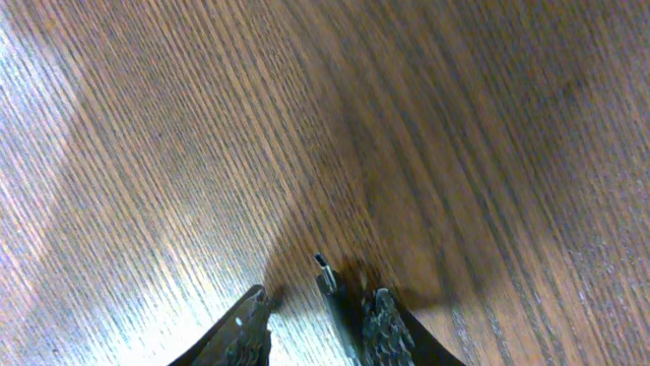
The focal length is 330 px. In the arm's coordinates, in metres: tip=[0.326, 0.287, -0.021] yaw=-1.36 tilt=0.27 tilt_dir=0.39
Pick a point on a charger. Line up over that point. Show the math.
Charger: at (323, 269)
Where the gripper would land: (321, 303)
Offset right in the image ~ 0.000 m
Offset up in the image ~ 0.011 m
Image right, in the arm's axes = (cos(yaw), sin(yaw)) = (cos(-1.36), sin(-1.36)) = (0.209, -0.978)
Image up, in the arm's axes = (-sin(yaw), cos(yaw)) = (0.978, 0.209)
Move = offset right * image right + offset up * image up = 0.000 * (0.209, -0.978) + 0.011 * (0.978, 0.209) = (0.011, 0.002) m
New position = tip + move = (0.326, 0.287) + (0.011, 0.002) = (0.337, 0.289) m
Length of the move = sqrt(0.011**2 + 0.002**2) = 0.011 m
Already lined up (within 0.02 m)? 0.011 < 0.02, so yes
